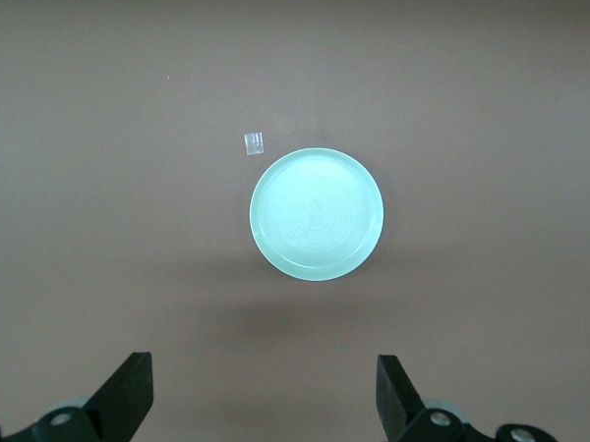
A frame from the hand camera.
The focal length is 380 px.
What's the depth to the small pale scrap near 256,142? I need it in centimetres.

I'd estimate 53.5 centimetres.

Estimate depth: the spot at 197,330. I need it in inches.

I'd estimate 22.0 inches.

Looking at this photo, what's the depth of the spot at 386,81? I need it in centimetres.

The spot at 386,81 sits about 52.8 centimetres away.

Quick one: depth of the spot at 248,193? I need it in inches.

About 21.3 inches.

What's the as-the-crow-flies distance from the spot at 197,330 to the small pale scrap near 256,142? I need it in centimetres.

approx 28.7 centimetres

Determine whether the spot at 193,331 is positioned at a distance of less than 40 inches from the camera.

Yes

